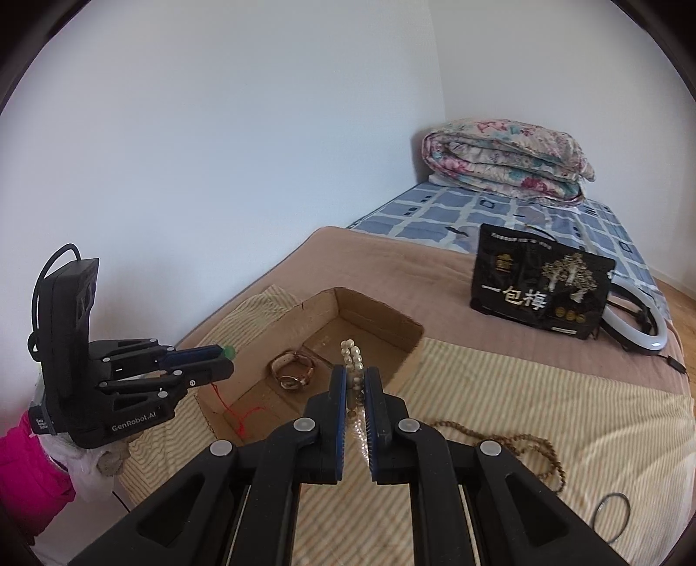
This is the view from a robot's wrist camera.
Between the spot at pixel (320, 480) and the spot at pixel (523, 431), what's the distance? In cm, please. A rough figure will do. Digits only.
=> 29
Distance of the spot at pixel (523, 431) from the lens? In cm, please. A rough figure will do. Digits only.
=> 24
What's the depth to the spot at pixel (301, 73)? In cm, please. A rough figure will do. Digits only.
=> 47
ok so the spot at pixel (320, 480) and the spot at pixel (428, 285), which one is further away from the camera in this shot
=> spot at pixel (428, 285)
